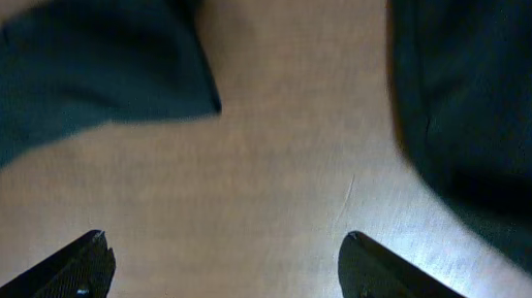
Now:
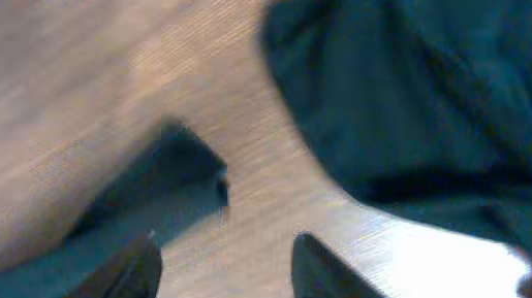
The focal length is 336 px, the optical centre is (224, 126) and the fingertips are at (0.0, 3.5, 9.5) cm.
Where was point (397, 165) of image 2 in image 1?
[506, 164]
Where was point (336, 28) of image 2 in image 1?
out of view
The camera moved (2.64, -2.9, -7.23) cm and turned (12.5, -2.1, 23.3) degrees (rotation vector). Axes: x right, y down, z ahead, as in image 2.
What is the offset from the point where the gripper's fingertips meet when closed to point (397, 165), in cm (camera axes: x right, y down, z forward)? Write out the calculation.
Match in image 1: (506, 164)
Lens distortion: small
Without the rotation = (506, 164) rotated by (-12.5, 2.1, -23.3) degrees = (537, 116)
Parallax in x = 537 − 397 = 140 px
Pixels from centre = 537 − 224 = 313 px
Depth = (focal length × move right − pixels from centre × move ahead) ÷ parallax = (336 × 2.64 − 313 × (-7.23)) ÷ 140 = (887.04 − (-2262.99)) ÷ 140 = 3150.03 ÷ 140 = 22.5 cm
Right of the camera = (x − centre x) × depth ÷ focal length = (397 − 224) × 22.5 ÷ 336 = 11.6 cm
Down from the camera = (y − centre y) × depth ÷ focal length = (165 − 126) × 22.5 ÷ 336 = 2.6 cm
Offset = (right, down, depth) − fingertips = (11.6, 2.6, 22.5) − (0.0, 3.5, 9.5) = (11.6, -0.9, 13.0) cm
Between the fingers? no
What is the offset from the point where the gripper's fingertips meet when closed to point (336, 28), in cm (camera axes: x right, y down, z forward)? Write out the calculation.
Match in image 1: out of view, so can't triangulate
Depth ≈ 23.1 cm
Right of the camera = (x − centre x) × depth ÷ focal length = (336 − 224) × 23.1 ÷ 336 = 7.7 cm
Down from the camera = (y − centre y) × depth ÷ focal length = (28 − 126) × 23.1 ÷ 336 = -6.7 cm
Offset = (right, down, depth) − fingertips = (7.7, -6.7, 23.1) − (0.0, 3.5, 9.5) = (7.7, -10.2, 13.6) cm
Between the fingers? no
